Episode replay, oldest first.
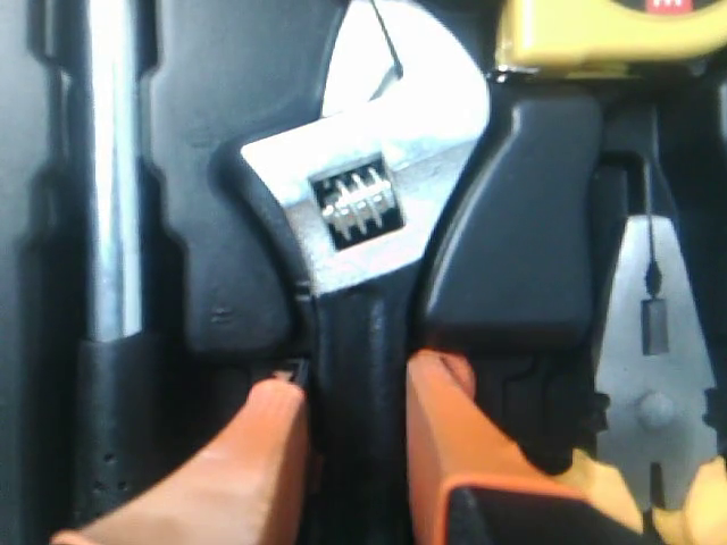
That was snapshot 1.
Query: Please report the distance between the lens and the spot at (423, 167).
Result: 113 mm
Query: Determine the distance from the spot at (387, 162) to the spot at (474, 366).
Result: 47 mm
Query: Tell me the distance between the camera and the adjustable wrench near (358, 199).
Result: 112 mm
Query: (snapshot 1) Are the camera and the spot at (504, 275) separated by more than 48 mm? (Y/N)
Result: Y
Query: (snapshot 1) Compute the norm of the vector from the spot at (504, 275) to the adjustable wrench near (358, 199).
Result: 33 mm
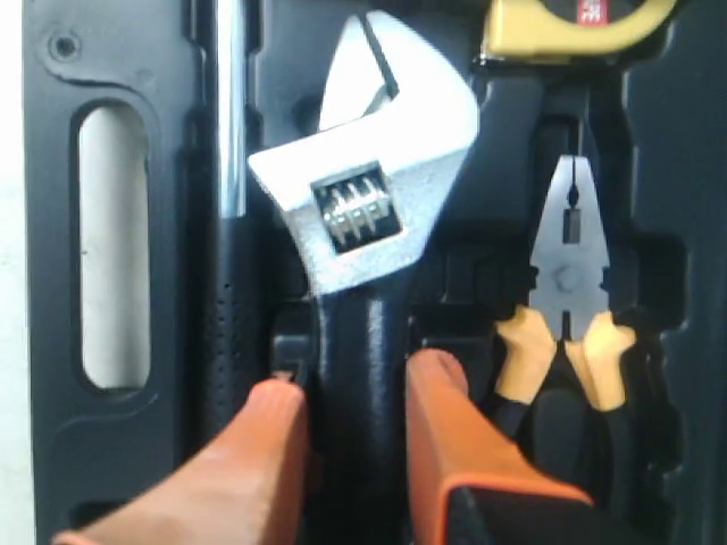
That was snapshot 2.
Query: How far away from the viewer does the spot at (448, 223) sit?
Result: 179 mm
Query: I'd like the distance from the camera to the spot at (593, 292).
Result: 183 mm
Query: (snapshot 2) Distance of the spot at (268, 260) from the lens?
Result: 184 mm
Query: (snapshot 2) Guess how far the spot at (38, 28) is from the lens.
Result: 168 mm
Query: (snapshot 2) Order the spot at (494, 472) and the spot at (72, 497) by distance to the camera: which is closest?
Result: The spot at (494, 472)
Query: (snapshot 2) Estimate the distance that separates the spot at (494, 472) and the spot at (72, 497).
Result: 152 mm
